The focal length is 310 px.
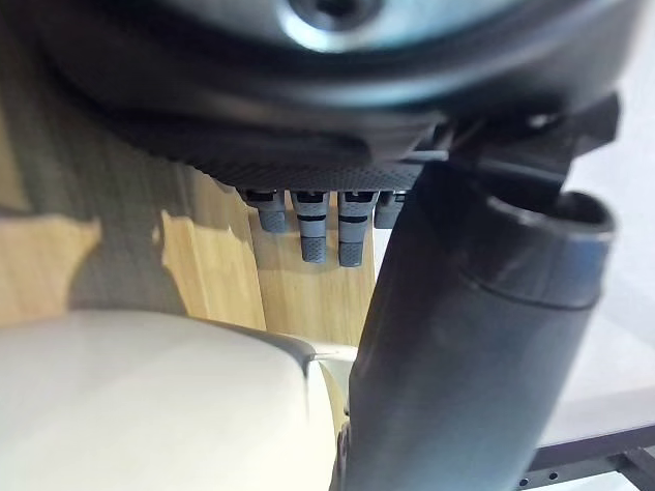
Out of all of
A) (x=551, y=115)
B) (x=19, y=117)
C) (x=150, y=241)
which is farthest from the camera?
(x=150, y=241)

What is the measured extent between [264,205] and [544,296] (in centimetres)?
10.1

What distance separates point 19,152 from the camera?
63 millimetres

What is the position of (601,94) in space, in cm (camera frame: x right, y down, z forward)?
(3.5, -1.9, 3.9)

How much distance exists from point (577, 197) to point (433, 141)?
0.021m

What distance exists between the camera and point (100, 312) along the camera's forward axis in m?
0.075

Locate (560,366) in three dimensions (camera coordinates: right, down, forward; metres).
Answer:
(0.035, 0.018, 0.044)

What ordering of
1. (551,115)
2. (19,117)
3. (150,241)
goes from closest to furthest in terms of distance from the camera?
(551,115) → (19,117) → (150,241)

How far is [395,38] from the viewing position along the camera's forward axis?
3.6cm

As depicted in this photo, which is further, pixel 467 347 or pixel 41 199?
pixel 41 199

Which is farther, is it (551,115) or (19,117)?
(19,117)

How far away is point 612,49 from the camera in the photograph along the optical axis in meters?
0.036

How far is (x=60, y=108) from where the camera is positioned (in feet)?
0.241

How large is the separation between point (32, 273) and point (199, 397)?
43mm

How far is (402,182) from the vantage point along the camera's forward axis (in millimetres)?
61

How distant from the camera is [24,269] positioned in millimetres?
61

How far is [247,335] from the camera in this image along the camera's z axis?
72mm

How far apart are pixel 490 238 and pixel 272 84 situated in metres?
0.034

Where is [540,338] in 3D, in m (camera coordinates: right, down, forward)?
(0.030, 0.013, 0.041)

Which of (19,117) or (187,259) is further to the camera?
(187,259)

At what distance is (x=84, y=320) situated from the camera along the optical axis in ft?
0.222

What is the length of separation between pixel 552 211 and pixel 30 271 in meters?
0.091

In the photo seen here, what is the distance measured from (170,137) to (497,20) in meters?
0.046
